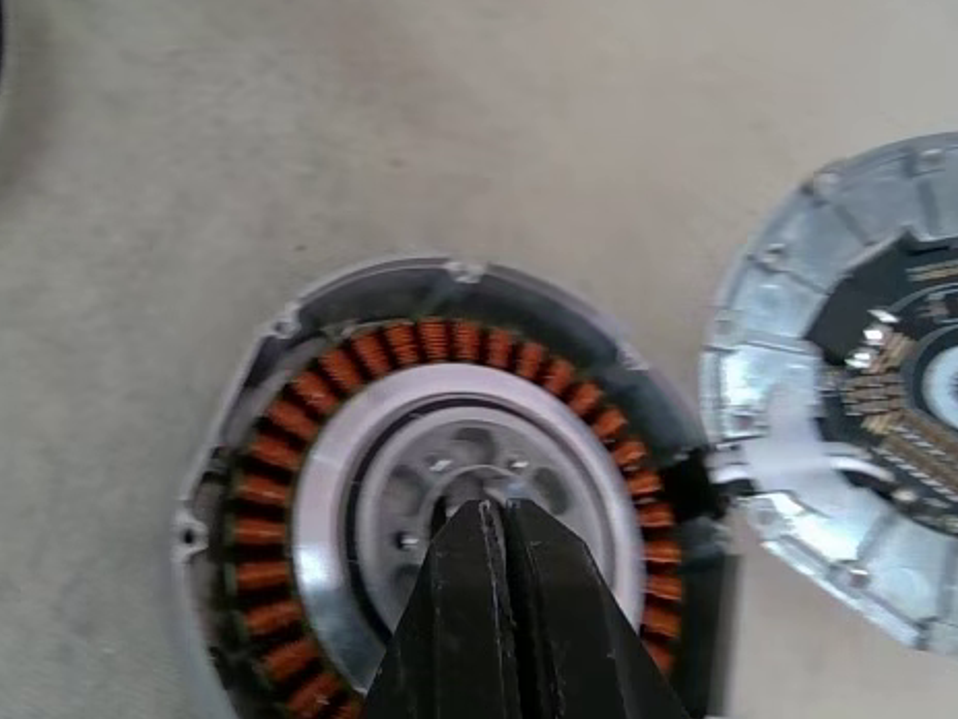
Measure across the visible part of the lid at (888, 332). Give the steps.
True size: about 8.4 cm
Opposite edges: (888, 145), (888, 631)
Apparent size = 631 - 145 = 486 px
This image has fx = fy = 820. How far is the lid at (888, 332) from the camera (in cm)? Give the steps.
Depth = focal length * true size / apparent size = 820 * 8.4 / 486 = 14.2 cm
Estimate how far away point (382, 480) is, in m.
0.119
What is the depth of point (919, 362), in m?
0.141
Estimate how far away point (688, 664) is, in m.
0.130
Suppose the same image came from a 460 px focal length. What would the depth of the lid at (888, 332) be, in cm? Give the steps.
Depth = focal length * true size / apparent size = 460 * 8.4 / 486 = 8.0 cm
